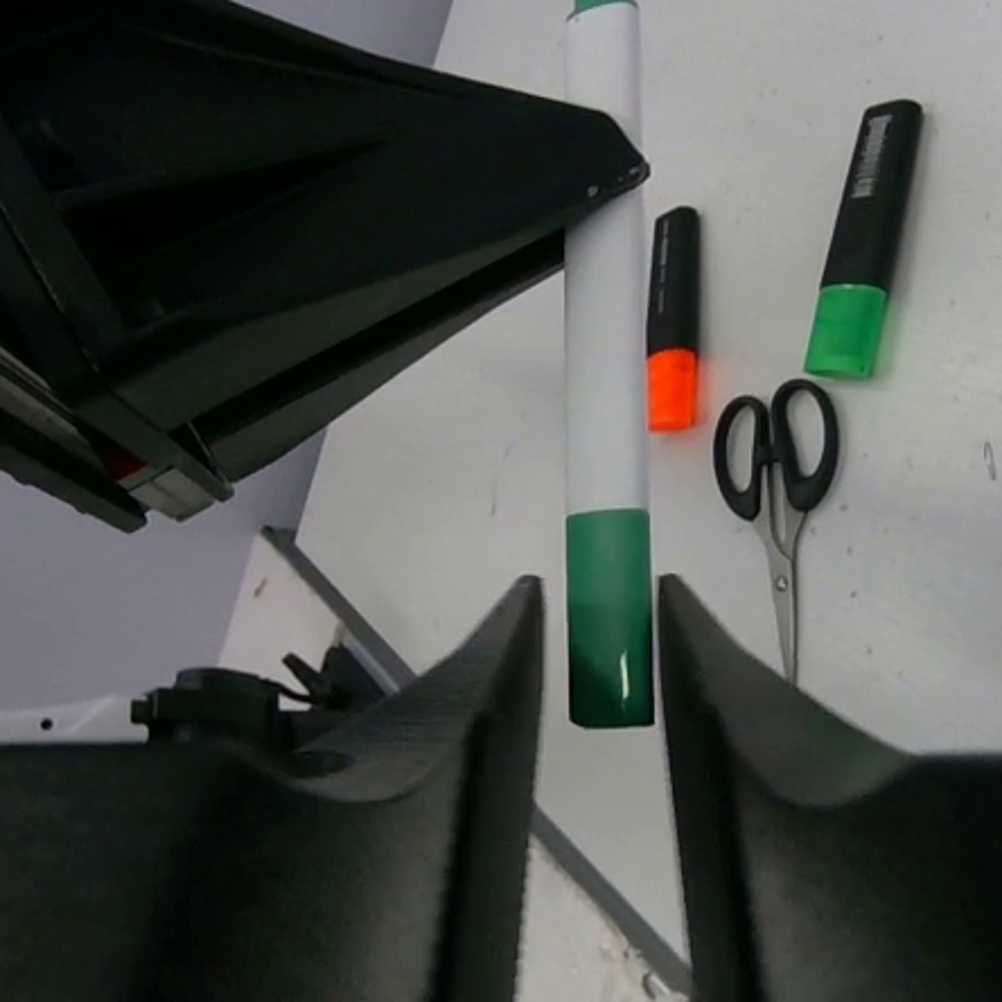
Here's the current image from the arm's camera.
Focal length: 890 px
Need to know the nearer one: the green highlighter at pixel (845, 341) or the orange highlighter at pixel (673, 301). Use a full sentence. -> Of the green highlighter at pixel (845, 341) and the orange highlighter at pixel (673, 301), the camera is closer to the green highlighter.
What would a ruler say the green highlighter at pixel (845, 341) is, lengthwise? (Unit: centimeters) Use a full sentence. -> The longest side of the green highlighter at pixel (845, 341) is approximately 10.4 cm.
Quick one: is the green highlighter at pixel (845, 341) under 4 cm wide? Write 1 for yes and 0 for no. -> 1
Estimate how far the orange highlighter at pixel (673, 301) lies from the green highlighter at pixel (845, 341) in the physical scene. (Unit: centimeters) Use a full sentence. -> Measured point to point, the green highlighter at pixel (845, 341) and the orange highlighter at pixel (673, 301) are 9.9 cm apart.
